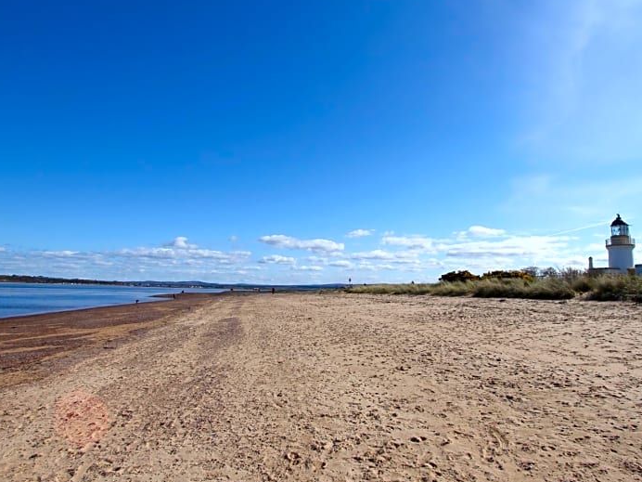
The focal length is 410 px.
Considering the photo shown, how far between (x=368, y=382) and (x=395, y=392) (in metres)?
0.74

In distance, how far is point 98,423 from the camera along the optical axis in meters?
5.63

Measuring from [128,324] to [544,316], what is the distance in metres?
18.8

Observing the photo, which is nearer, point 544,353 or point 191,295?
point 544,353

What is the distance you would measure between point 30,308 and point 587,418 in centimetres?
4023

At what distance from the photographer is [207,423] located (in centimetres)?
535

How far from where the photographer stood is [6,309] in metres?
33.0

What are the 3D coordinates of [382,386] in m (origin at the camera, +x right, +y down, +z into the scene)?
(0.98, 2.31, 6.40)

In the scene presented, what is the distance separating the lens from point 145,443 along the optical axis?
4.83 m

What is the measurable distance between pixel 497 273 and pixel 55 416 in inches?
1464

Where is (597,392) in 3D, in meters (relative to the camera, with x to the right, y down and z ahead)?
(3.66, 2.01, 5.24)

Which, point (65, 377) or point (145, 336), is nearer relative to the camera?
point (65, 377)

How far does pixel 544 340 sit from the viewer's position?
29.0 feet

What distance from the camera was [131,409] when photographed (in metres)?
6.16

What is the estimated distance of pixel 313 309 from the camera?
23.7 meters

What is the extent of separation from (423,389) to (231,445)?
2953 mm

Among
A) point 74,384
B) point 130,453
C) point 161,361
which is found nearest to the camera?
point 130,453

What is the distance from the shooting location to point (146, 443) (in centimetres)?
483

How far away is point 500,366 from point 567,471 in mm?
3662

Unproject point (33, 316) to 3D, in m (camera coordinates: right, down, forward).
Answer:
(-18.37, 4.86, 26.79)

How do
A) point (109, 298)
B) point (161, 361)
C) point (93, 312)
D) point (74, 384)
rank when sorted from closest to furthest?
point (74, 384)
point (161, 361)
point (93, 312)
point (109, 298)

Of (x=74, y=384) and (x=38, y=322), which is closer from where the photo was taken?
(x=74, y=384)

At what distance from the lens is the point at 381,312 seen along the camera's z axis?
18.6 m
